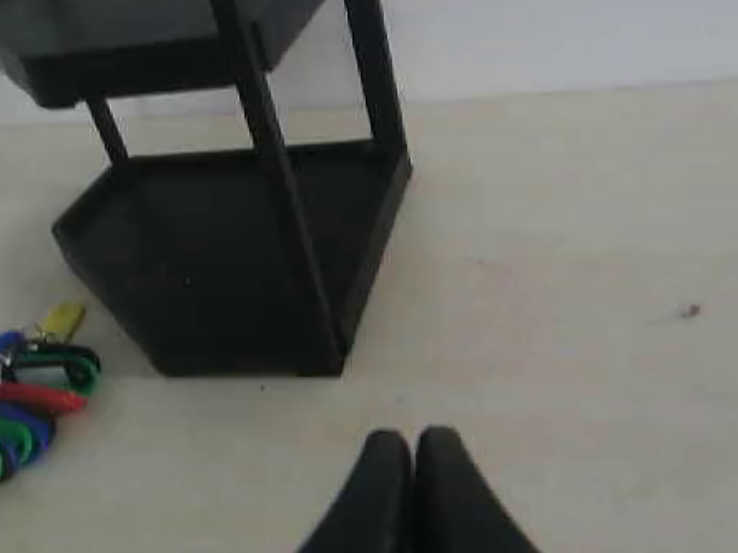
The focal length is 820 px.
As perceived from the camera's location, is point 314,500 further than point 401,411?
No

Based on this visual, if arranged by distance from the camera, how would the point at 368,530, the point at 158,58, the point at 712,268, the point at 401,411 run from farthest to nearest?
the point at 712,268
the point at 401,411
the point at 158,58
the point at 368,530

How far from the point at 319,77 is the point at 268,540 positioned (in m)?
0.47

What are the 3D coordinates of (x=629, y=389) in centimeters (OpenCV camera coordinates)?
(12.2, 5.3, 37.8)

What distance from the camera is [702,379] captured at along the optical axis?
0.37 m

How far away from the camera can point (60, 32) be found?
0.41 m

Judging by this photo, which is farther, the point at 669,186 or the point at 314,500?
the point at 669,186

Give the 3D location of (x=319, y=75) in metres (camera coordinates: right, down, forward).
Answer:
(-0.043, -0.176, 0.721)

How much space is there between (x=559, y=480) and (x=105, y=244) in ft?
1.19

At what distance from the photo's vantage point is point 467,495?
0.10 meters

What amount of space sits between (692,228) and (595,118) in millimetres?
175

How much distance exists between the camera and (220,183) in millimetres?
617

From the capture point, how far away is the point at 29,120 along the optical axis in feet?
2.75

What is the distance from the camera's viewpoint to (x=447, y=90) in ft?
2.27

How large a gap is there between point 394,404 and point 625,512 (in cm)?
12.5

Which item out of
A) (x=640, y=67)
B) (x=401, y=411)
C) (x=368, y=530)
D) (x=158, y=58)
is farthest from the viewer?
(x=640, y=67)

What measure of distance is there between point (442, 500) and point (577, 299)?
365mm

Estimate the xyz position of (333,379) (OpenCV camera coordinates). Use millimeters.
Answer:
(-19, 54, 430)

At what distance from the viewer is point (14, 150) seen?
81.8 cm

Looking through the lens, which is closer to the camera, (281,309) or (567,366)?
(567,366)

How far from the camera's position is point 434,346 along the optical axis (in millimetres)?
436

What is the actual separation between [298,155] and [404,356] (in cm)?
24.4

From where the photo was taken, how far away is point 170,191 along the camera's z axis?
623 mm
